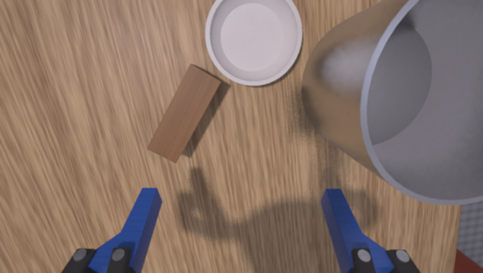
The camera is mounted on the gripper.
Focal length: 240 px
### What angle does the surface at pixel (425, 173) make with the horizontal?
About 90 degrees

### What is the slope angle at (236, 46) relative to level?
About 0 degrees

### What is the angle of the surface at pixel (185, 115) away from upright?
About 90 degrees

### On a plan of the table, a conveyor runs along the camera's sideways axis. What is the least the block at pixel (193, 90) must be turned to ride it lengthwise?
About 60 degrees

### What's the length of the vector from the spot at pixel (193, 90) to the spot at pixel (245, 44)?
About 4.5 centimeters

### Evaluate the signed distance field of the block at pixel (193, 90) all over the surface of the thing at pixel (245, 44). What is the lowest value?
About 0.4 centimeters

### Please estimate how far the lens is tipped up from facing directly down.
About 15 degrees

